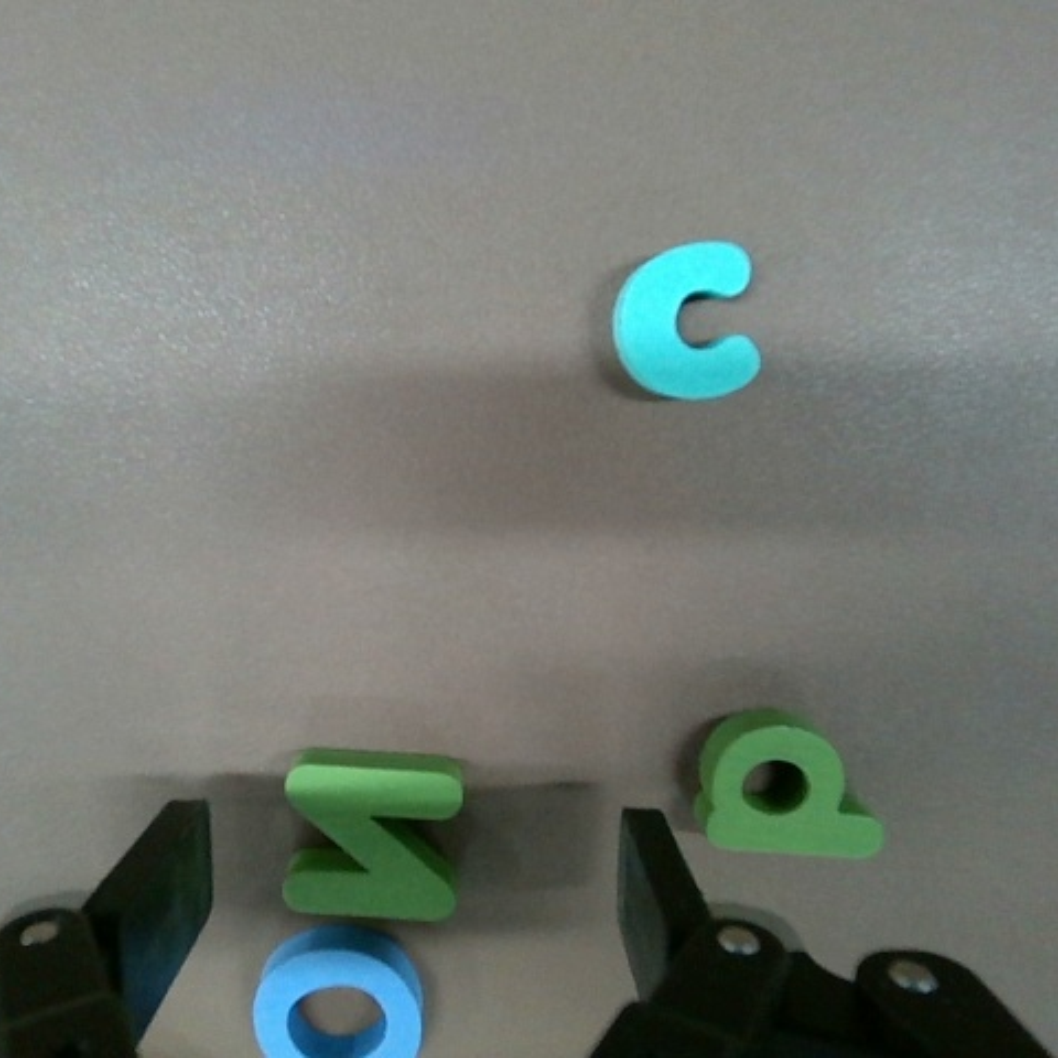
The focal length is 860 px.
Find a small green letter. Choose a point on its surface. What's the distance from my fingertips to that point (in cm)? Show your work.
Where the fingertips would meet: pixel (413, 861), depth ≈ 16.4 cm
Small green letter: pixel (805, 814), depth ≈ 15.3 cm
Forward = object depth − fingertip depth = 15.3 − 16.4 = -1.1 cm
Right of the fingertips ≈ 7.1 cm
Down from the fingertips ≈ -1.3 cm
Straight-line distance = √(forward² + right² + down²) = √((-1.1)² + 7.1² + (-1.3)²) = 7.3 cm
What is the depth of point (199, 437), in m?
0.15
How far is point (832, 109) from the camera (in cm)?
13.9
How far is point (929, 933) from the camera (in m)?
0.17
